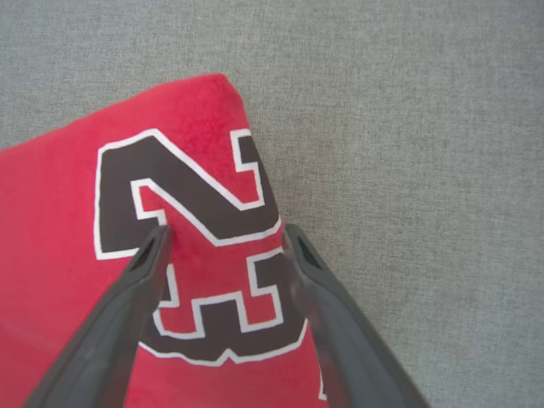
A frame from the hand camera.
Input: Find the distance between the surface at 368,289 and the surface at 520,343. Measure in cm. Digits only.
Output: 7.1
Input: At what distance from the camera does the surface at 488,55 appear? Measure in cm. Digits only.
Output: 14.4
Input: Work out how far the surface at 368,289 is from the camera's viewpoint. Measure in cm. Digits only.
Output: 13.9
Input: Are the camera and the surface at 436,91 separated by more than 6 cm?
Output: yes
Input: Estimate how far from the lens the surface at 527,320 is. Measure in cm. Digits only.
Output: 13.6
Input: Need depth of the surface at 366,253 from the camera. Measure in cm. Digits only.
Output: 13.9
